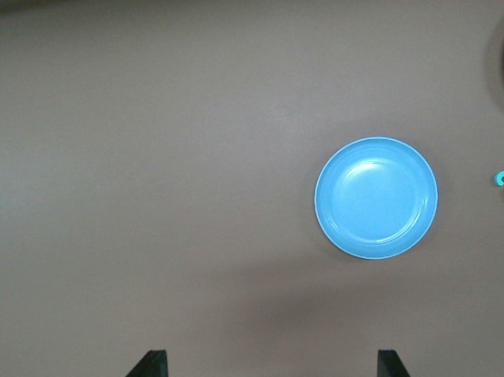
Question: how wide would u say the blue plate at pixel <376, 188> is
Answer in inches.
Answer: around 7.7 in

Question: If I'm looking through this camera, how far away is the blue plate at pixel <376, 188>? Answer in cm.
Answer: around 58.6 cm

